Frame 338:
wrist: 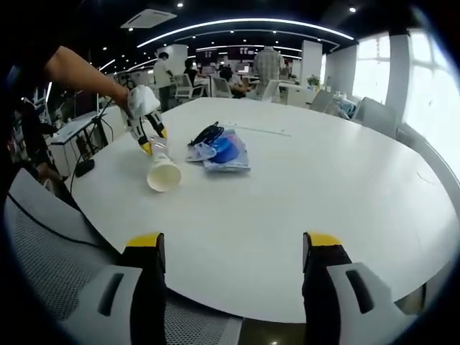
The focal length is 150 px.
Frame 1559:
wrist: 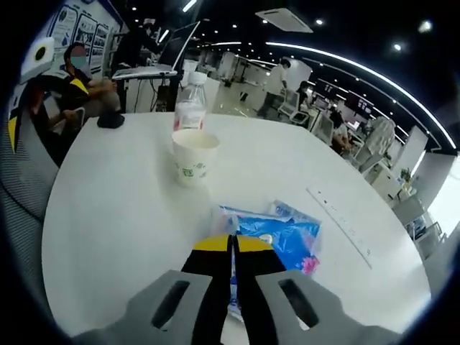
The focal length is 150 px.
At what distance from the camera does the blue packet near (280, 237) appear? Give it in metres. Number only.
0.14
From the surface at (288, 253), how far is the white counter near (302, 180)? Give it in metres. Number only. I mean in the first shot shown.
0.19
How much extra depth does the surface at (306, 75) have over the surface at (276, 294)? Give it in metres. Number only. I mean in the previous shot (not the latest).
3.89
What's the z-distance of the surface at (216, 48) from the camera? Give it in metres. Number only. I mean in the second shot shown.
4.29
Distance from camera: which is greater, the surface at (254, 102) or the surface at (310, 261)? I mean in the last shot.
surface at (254, 102)
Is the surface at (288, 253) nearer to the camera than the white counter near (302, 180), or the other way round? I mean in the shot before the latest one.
surface at (288, 253)
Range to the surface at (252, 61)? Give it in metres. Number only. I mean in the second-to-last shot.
2.56
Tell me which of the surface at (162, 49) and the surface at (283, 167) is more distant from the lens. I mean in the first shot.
surface at (162, 49)
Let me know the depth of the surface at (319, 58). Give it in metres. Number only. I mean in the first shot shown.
3.52
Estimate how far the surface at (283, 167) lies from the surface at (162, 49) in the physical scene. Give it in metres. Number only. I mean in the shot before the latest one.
6.33
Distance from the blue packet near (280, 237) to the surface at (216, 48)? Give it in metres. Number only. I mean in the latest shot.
6.20
